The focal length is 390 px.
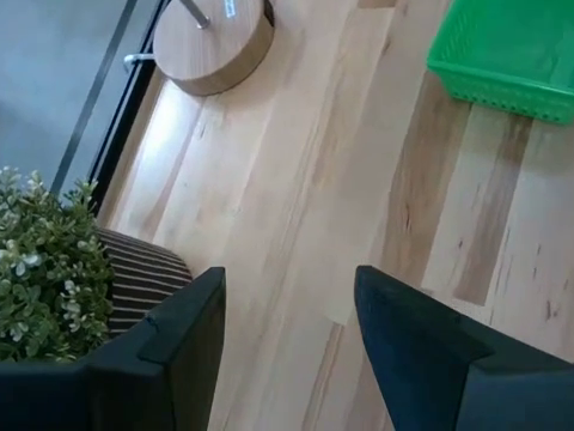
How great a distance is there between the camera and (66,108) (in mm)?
2045

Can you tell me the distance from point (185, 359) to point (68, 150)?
222.7cm

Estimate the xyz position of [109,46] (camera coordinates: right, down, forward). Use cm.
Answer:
(-97.0, -92.3, 204.1)

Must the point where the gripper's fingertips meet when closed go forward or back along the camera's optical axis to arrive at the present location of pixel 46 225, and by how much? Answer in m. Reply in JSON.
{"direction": "forward", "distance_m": 0.128}

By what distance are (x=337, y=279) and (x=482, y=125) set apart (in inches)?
6.79

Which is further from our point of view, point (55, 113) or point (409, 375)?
point (55, 113)

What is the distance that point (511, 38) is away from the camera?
1.091 ft

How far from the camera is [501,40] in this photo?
335 millimetres

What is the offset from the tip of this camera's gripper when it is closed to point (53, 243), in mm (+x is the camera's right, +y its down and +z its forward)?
(-154, -2, 129)

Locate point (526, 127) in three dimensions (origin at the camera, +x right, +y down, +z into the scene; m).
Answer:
(0.186, -0.068, 0.313)

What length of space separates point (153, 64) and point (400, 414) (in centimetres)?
49.6

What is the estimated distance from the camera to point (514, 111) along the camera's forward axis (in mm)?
310

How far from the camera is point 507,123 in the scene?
0.318 meters

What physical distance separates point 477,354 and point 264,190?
32.7 cm

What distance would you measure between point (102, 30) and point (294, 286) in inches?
91.22

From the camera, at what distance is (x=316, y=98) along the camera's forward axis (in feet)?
1.269

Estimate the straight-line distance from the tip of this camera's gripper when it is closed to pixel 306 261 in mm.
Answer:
240

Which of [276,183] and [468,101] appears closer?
[468,101]

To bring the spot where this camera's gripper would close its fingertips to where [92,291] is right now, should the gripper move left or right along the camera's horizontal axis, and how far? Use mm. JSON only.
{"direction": "left", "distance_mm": 130}

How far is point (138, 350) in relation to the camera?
6.0 centimetres

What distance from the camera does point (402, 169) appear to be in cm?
33.9

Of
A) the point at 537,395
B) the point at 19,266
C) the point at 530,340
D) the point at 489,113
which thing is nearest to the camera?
the point at 537,395

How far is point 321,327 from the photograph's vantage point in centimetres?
32.9

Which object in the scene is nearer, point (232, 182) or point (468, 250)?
point (468, 250)

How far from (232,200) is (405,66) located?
8.10 inches

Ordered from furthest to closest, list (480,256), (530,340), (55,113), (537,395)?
1. (55,113)
2. (480,256)
3. (530,340)
4. (537,395)

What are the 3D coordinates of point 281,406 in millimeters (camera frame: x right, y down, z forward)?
(-5, 160, 324)
